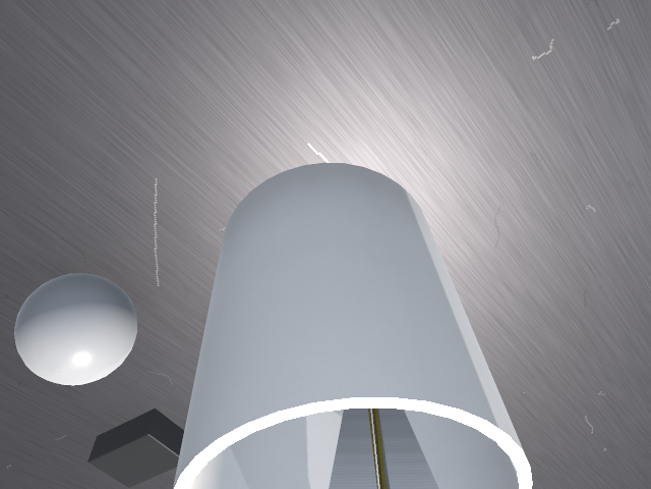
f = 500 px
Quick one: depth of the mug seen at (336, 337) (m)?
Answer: That's 0.105 m.
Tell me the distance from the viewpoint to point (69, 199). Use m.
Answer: Looks like 0.176 m.
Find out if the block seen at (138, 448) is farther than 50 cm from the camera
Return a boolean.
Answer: false
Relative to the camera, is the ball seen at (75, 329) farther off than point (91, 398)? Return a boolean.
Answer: false
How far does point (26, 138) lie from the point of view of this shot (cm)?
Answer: Somewhere near 16.3 cm.
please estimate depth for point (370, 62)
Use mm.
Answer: 155 mm.
